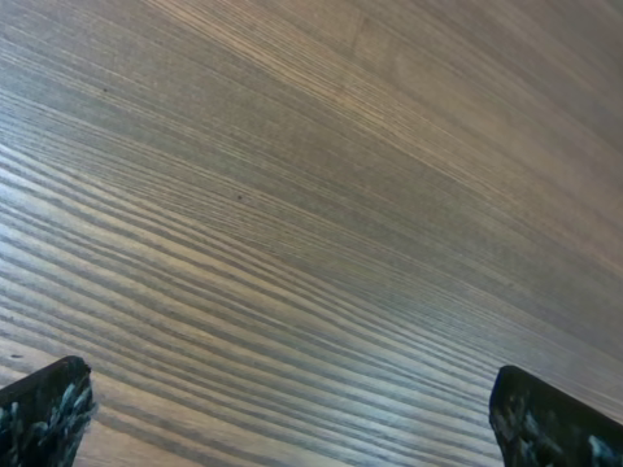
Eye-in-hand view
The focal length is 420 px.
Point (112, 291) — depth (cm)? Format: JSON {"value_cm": 20.8}
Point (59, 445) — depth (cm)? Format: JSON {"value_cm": 8.2}
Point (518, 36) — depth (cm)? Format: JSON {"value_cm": 44.0}
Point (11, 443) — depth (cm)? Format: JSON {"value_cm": 6.8}
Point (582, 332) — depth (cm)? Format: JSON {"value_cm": 36.8}
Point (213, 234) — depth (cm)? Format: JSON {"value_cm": 24.0}
